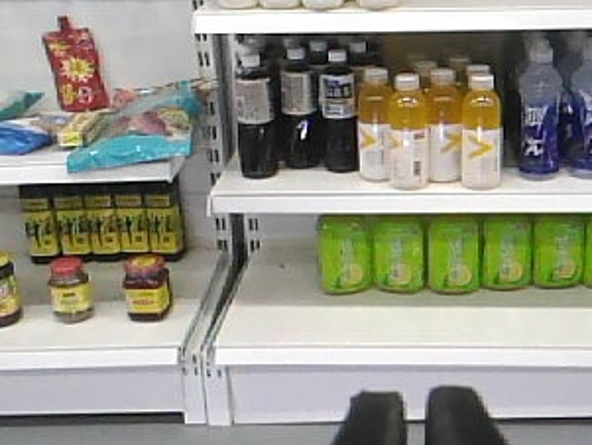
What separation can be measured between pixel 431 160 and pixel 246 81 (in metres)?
0.335

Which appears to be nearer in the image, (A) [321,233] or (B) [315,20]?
(B) [315,20]

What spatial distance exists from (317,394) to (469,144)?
50.9cm

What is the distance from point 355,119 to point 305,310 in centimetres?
37.1

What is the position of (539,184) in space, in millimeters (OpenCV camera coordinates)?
(381, -60, 1498)

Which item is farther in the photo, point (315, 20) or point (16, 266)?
point (16, 266)

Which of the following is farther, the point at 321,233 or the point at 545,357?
the point at 321,233

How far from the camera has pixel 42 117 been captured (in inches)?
71.62

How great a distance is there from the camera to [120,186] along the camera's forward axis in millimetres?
1887

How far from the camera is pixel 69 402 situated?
1766 millimetres

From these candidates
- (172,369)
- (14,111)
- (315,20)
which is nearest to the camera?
(315,20)

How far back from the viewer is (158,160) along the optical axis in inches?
64.21

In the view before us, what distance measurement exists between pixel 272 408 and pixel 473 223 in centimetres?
48.2

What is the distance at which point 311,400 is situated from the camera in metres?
1.708

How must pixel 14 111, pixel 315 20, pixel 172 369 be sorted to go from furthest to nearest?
1. pixel 14 111
2. pixel 172 369
3. pixel 315 20

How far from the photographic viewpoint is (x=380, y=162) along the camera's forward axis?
163.4cm

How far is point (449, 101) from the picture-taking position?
5.129ft

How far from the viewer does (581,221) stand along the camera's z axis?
1.635m

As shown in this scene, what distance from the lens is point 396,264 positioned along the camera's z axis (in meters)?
1.766

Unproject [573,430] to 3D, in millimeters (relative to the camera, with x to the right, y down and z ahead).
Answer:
(451, 341, 1559)

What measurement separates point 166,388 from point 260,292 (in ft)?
0.848

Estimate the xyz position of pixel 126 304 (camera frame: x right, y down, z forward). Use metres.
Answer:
(-0.311, 0.151, 1.852)

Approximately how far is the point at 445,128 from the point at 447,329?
0.361 meters
